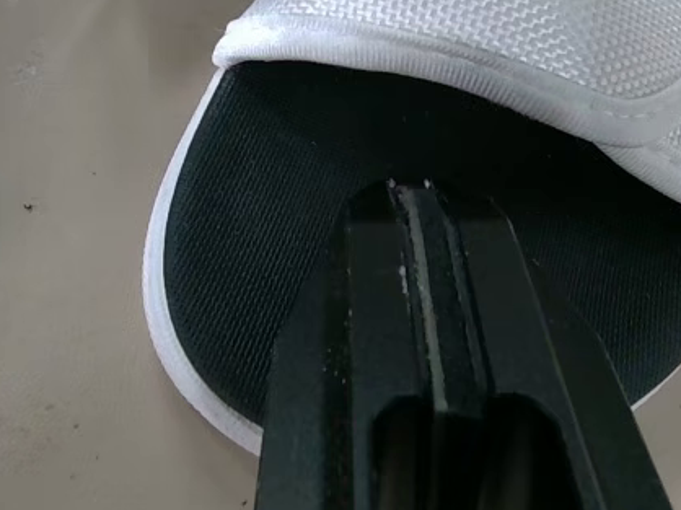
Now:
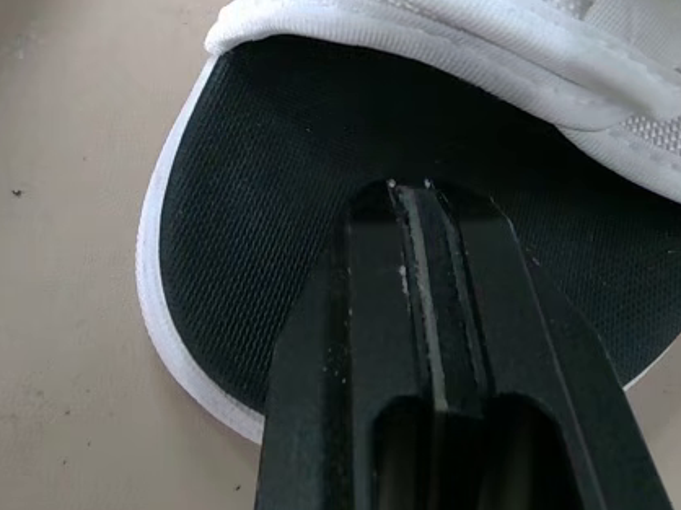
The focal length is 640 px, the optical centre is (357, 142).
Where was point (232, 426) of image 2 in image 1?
[235, 439]
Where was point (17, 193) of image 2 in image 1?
[28, 207]
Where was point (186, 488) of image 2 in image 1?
[192, 503]
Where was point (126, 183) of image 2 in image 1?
[135, 197]
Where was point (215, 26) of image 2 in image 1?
[223, 40]
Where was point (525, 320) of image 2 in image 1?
on the gripper
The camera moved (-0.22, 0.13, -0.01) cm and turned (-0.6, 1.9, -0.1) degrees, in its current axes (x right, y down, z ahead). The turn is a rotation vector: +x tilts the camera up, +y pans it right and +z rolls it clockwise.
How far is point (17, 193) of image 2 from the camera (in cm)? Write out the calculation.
Same point in image 1: (28, 207)
Lens distortion: small
Corrected for the turn = (28, 207) rotated by (0.6, -1.9, 0.1) degrees = (1, 201)
Shift in x = 1 - 17 = -16 px
Pixels from centre = 1 - 357 = -356 px
Depth = (focal length * move right - pixels from centre * move ahead) / shift = (640 * (-0.22) - (-356) * (-0.01)) / (-16) = (-140.8 - 3.56) / (-16) = -144.36 / (-16) = 9.0 cm
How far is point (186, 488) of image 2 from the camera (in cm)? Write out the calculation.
Same point in image 1: (192, 503)
Lens distortion: small
Corrected for the turn = (192, 503) rotated by (0.6, -1.9, 0.1) degrees = (170, 497)
Shift in x = 170 - 186 = -16 px
Pixels from centre = 170 - 357 = -187 px
Depth = (focal length * move right - pixels from centre * move ahead) / shift = (640 * (-0.22) - (-187) * (-0.01)) / (-16) = (-140.8 - 1.87) / (-16) = -142.67 / (-16) = 8.9 cm
